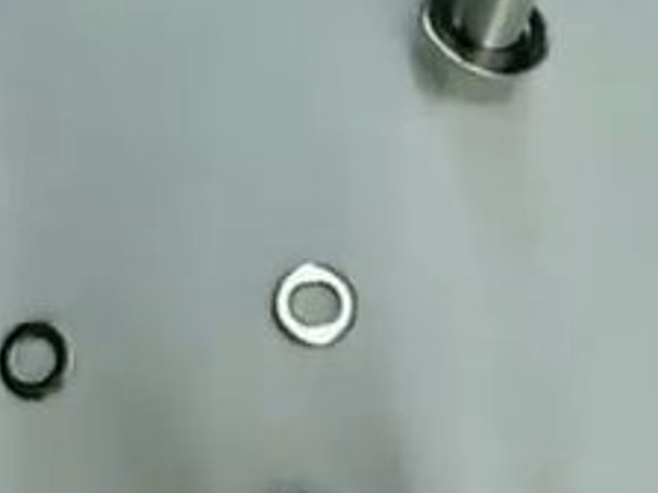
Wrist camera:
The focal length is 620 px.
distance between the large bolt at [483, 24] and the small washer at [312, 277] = 8 cm.
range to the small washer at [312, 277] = 14 cm.
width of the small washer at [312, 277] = 2 cm.
